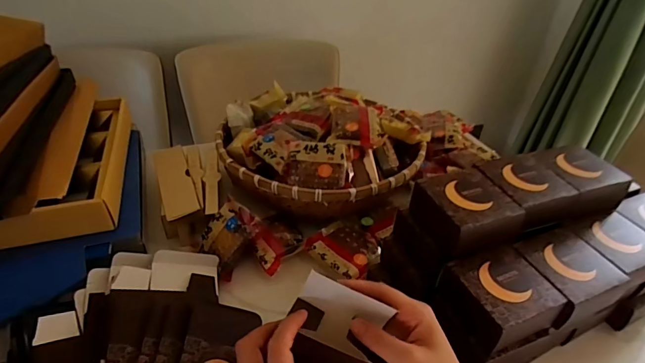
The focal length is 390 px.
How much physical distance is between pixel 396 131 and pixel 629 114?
3.326 ft

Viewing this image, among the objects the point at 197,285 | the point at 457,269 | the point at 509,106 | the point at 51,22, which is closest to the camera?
the point at 457,269

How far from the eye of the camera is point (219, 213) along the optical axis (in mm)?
572

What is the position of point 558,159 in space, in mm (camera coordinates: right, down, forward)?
(300, -28, 499)

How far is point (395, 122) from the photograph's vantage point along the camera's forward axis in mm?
647

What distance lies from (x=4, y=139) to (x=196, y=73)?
1.931ft

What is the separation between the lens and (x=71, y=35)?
4.068 ft

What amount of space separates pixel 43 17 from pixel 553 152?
4.695 feet

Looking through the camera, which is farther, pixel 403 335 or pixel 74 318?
pixel 74 318

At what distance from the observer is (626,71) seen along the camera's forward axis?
1.171 metres

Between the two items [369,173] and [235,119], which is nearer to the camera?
[369,173]

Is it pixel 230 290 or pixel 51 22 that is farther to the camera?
pixel 51 22

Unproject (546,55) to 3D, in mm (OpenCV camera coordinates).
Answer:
(915, -514, 1600)

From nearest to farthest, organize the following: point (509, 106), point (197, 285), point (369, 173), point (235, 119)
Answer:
point (197, 285) → point (369, 173) → point (235, 119) → point (509, 106)

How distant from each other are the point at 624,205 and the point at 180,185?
0.602m

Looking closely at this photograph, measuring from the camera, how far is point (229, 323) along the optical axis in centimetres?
45.6

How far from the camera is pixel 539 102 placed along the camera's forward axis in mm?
1411

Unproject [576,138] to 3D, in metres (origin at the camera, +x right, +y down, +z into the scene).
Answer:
(0.822, -0.138, 1.269)

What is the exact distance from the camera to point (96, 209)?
1.590ft

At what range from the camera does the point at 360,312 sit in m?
0.370

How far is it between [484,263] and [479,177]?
101 millimetres

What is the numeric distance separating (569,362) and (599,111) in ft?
3.439

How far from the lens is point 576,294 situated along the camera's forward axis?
0.387 meters
